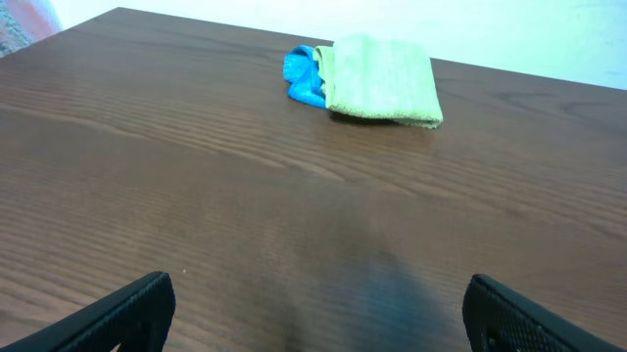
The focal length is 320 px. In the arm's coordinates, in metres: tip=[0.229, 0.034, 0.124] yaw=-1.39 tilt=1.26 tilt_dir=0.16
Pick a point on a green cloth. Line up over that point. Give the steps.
Green cloth: at (375, 73)
Going straight down, the gripper lands: below the picture
Gap right in the picture ≈ 0.078 m
Gap up in the picture ≈ 0.315 m
Picture right, in the arm's axes = (cos(yaw), sin(yaw)) = (cos(-1.39), sin(-1.39)) = (0.180, -0.984)
Picture up, in the arm's axes = (-sin(yaw), cos(yaw)) = (0.984, 0.180)
Move = gap right · picture right + gap up · picture up = 0.078 · (0.180, -0.984) + 0.315 · (0.984, 0.180) = (0.324, -0.020) m
Target = tip + move = (0.229, 0.034) + (0.324, -0.020) = (0.553, 0.014) m
Length of the move = √(0.324² + (-0.020)²) = 0.325 m
Lined up already (within 0.02 m)? 0.325 ≥ 0.02, so no
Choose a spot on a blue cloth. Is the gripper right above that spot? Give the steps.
Blue cloth: at (301, 76)
Going straight down, the gripper lands: below the picture
Gap right in the picture ≈ -0.012 m
Gap up in the picture ≈ 0.352 m
Picture right, in the arm's axes = (cos(yaw), sin(yaw)) = (cos(-1.39), sin(-1.39)) = (0.180, -0.984)
Picture up, in the arm's axes = (-sin(yaw), cos(yaw)) = (0.984, 0.180)
Move = gap right · picture right + gap up · picture up = -0.012 · (0.180, -0.984) + 0.352 · (0.984, 0.180) = (0.344, 0.075) m
Target = tip + move = (0.229, 0.034) + (0.344, 0.075) = (0.573, 0.109) m
Length of the move = √(0.344² + 0.075²) = 0.352 m
Lined up (within 0.02 m)? 0.352 ≥ 0.02, so no
